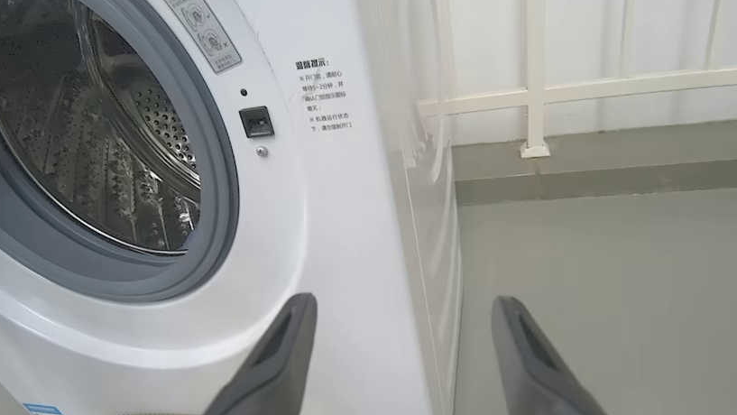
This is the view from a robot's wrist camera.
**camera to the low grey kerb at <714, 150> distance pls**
The distance from the camera to the low grey kerb at <714, 150> is 89.4 cm.

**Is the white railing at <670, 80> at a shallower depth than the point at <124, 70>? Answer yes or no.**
No.

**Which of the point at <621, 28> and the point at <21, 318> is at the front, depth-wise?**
Between the point at <621, 28> and the point at <21, 318>, the one more in the foreground is the point at <21, 318>.

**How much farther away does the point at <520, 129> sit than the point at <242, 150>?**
In this image, the point at <520, 129> is behind the point at <242, 150> by roughly 72.3 cm.

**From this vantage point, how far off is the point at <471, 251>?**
The depth of the point at <471, 251> is 89.9 cm.

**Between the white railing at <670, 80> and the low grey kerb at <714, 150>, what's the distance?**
distance from the white railing at <670, 80> to the low grey kerb at <714, 150> is roughly 17.6 cm

